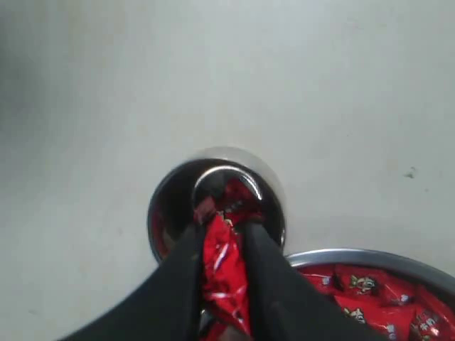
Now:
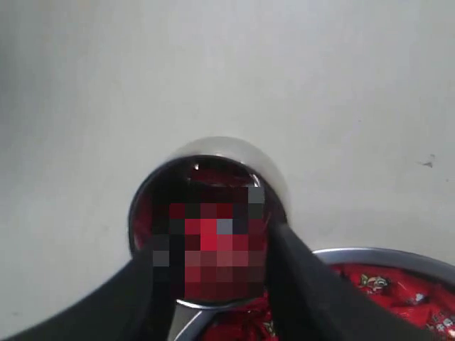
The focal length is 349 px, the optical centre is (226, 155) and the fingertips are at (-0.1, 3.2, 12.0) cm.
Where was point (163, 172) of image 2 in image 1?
[176, 174]
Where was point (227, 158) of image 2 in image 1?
[232, 162]
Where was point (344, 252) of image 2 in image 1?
[334, 252]
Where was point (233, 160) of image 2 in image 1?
[237, 163]
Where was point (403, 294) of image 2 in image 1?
[389, 295]
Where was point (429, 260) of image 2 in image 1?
[410, 261]
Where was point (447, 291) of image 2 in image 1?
[430, 293]
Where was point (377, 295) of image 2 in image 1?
[366, 295]
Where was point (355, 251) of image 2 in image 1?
[344, 252]
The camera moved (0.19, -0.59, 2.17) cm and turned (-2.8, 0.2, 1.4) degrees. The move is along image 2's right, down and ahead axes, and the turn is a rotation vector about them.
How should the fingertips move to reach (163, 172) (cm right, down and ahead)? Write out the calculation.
Same point in image 1: (176, 174)
Lens distortion: small
Without the rotation = (176, 174) rotated by (2.8, -0.2, -1.4) degrees = (175, 158)
Parallax in y = 158 - 172 = -14 px
Pixels from centre = 158 - 155 = 3 px
Depth = (focal length * move down - pixels from centre * move ahead) / parallax = (349 * (-0.59) - 3 * 2.17) / (-14) = (-205.91 - 6.51) / (-14) = -212.42 / (-14) = 15.2 cm
Right of the camera = (x - centre x) * depth / focal length = (163 - 226) * 15.2 / 349 = -2.7 cm
Down from the camera = (y - centre y) * depth / focal length = (172 - 155) * 15.2 / 349 = 0.7 cm
Offset = (right, down, depth) - fingertips = (-2.7, 0.7, 15.2) - (-0.1, 3.2, 12.0) = (-2.6, -2.5, 3.2) cm
Between the fingers? no
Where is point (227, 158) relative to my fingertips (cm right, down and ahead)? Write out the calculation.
Same point in image 1: (232, 162)
Lens distortion: small, but the point shifts too little to triangulate reliably
Depth: about 14.0 cm
Right of the camera = (x - centre x) * depth / focal length = (227 - 226) * 14.0 / 349 = 0.0 cm
Down from the camera = (y - centre y) * depth / focal length = (158 - 155) * 14.0 / 349 = 0.1 cm
Offset = (right, down, depth) - fingertips = (0.0, 0.1, 14.0) - (-0.1, 3.2, 12.0) = (0.1, -3.1, 2.0) cm
Between the fingers? no
